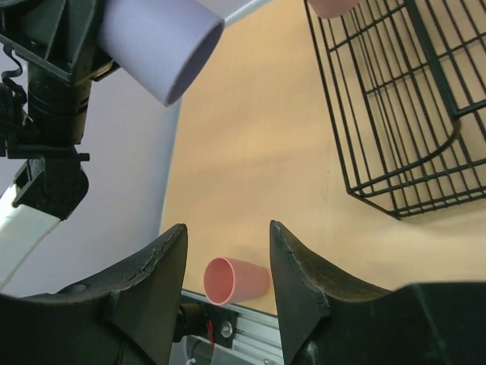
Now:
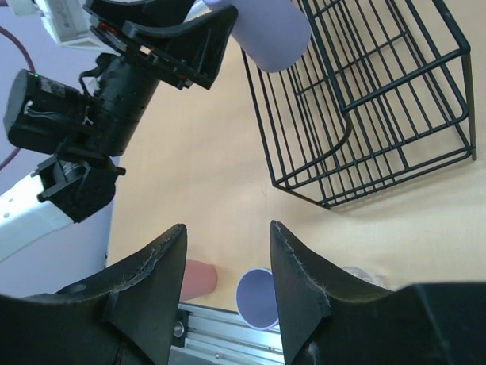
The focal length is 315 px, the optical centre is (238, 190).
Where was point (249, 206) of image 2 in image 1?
[307, 210]
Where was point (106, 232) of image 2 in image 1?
[156, 225]
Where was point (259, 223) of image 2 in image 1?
[317, 228]
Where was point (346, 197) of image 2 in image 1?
[422, 208]
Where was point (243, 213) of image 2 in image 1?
[299, 216]
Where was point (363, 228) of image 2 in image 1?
[440, 243]
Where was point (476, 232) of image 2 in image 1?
out of view
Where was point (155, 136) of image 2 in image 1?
[209, 132]
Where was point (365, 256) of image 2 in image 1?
[440, 274]
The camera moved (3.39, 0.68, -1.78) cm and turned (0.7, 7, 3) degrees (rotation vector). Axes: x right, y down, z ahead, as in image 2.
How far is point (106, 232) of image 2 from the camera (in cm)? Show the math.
In image 1: (156, 225)
Lens distortion: small
With the camera's turn undone = (156, 225) rotated by (-0.7, -7, -3) degrees = (115, 236)
Disparity in x = 115 - 106 = 9 px, too small to triangulate
Estimated depth ≈ 90.3 cm
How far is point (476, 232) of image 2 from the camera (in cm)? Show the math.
In image 1: out of view, so can't triangulate
Estimated depth ≈ 36.5 cm
